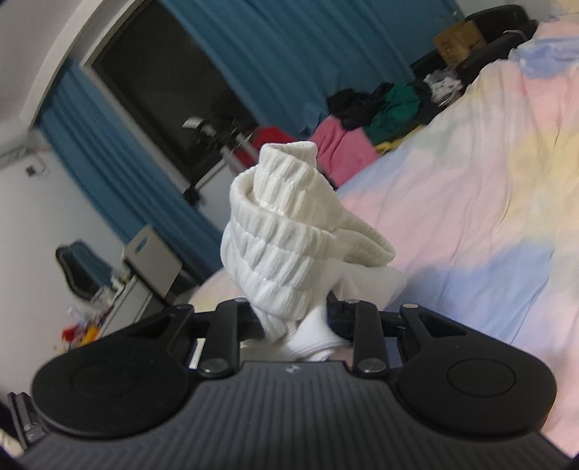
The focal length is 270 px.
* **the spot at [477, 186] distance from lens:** 42 cm.
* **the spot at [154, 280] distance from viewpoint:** 141 cm.
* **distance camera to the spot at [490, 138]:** 47 cm.
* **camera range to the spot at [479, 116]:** 54 cm.
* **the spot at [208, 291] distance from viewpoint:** 83 cm.
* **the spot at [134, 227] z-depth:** 203 cm.
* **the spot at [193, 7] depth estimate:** 127 cm.
